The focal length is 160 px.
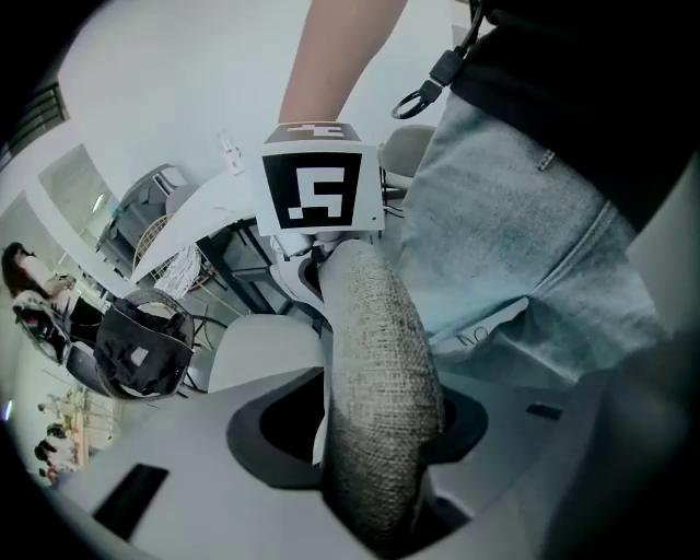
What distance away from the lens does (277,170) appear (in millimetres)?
82

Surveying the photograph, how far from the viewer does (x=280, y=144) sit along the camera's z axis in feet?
0.24

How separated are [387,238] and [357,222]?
1.27 m

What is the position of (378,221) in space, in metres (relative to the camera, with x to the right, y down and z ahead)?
(0.021, -0.044, 0.117)

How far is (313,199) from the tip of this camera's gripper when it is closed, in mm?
112

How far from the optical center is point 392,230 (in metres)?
1.37

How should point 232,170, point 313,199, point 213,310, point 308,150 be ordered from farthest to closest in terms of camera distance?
point 213,310 > point 232,170 > point 313,199 > point 308,150

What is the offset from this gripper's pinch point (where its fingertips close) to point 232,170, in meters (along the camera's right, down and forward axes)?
(-0.463, -0.480, 0.368)

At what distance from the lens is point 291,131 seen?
0.09m

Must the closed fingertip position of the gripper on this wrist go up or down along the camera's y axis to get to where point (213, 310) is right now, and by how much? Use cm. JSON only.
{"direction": "down", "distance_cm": 18.6}

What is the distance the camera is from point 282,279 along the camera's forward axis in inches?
6.99

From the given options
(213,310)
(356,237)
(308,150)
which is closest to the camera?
(308,150)

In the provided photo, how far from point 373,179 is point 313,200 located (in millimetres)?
41

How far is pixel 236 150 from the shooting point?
439mm

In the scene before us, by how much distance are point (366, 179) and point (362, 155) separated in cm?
1.5

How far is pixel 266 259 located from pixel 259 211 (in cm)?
107.9

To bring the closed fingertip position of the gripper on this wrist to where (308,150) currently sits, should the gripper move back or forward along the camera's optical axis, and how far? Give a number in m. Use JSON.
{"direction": "back", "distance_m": 0.034}

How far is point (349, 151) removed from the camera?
78 mm

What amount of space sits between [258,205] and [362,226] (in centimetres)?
7.6

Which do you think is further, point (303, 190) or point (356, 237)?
point (356, 237)

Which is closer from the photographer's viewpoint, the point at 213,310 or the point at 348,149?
the point at 348,149

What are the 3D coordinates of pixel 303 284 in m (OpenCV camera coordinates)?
(-0.055, 0.005, 0.184)

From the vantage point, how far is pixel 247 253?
149.0cm

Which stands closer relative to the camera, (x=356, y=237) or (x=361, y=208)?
(x=361, y=208)

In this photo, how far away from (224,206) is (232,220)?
0.282 feet

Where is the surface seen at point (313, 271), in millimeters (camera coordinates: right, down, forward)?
(-47, -11, 200)

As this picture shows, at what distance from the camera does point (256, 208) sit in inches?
3.88
